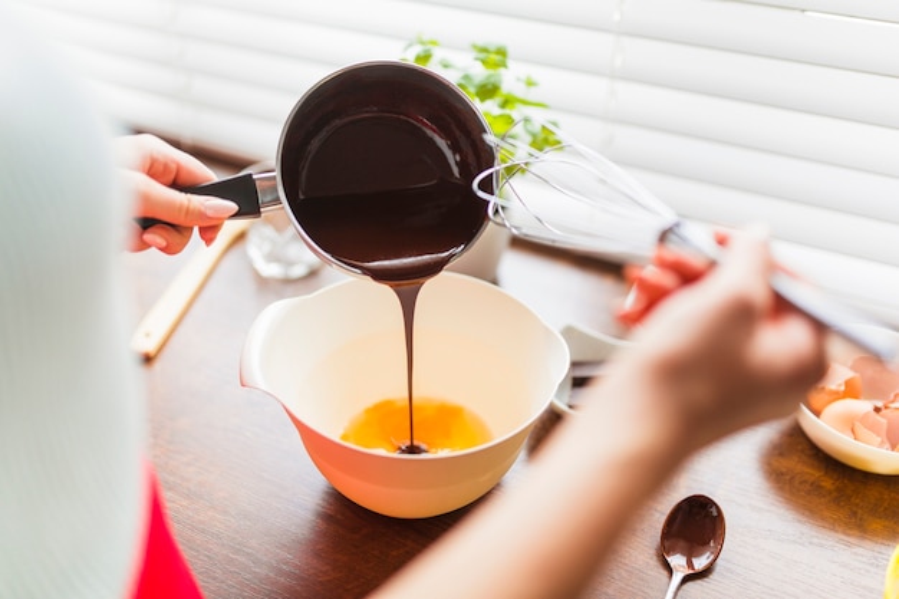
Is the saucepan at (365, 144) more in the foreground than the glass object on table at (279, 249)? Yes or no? yes
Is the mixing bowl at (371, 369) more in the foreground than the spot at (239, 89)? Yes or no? yes
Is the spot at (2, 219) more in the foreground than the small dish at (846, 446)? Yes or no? yes
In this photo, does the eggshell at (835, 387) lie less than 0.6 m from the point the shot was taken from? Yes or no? no
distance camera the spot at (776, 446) 106.0 cm
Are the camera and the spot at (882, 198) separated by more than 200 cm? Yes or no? no
